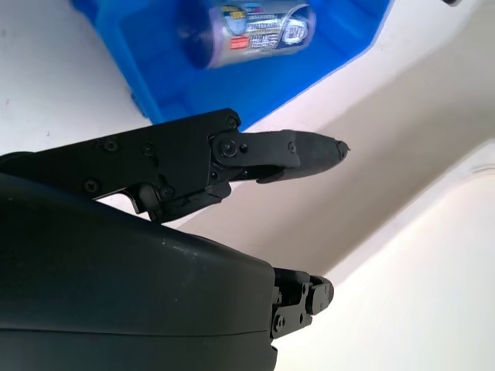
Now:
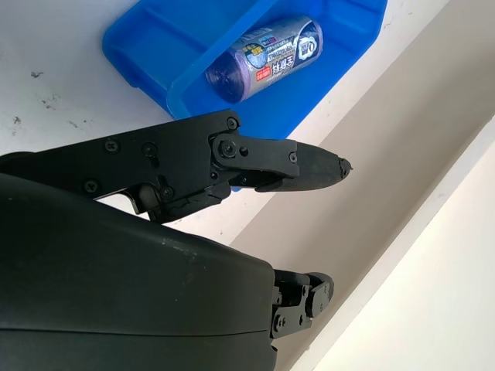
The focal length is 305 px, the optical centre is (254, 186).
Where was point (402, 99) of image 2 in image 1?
[381, 125]
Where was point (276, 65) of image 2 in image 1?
[257, 38]
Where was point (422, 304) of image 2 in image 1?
[353, 329]
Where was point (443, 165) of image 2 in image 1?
[404, 199]
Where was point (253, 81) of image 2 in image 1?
[225, 48]
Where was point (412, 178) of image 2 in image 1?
[372, 205]
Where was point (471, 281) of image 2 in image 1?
[403, 316]
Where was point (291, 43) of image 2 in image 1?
[278, 20]
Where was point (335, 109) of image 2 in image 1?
[314, 116]
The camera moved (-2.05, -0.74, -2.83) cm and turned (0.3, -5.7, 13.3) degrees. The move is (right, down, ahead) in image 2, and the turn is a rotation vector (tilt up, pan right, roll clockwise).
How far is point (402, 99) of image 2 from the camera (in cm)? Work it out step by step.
Match in image 1: (381, 125)
Lens distortion: small
With the camera's turn undone = (381, 125) rotated by (-0.3, 5.7, -13.3) degrees = (399, 92)
Parallax in y = 92 - 99 = -7 px, too small to triangulate
Estimated depth: about 67.4 cm
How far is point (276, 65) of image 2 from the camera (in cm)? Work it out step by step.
Match in image 1: (257, 38)
Lens distortion: small
With the camera's turn undone = (257, 38) rotated by (-0.3, 5.7, -13.3) degrees = (253, 40)
Parallax in y = 40 - 65 = -25 px
Pixels from centre = 40 - 186 = -146 px
Depth = (focal length * move down - pixels from centre * move ahead) / parallax = (305 * (-0.74) - (-146) * (-2.83)) / (-25) = (-225.7 - 413.18) / (-25) = -638.88 / (-25) = 25.6 cm
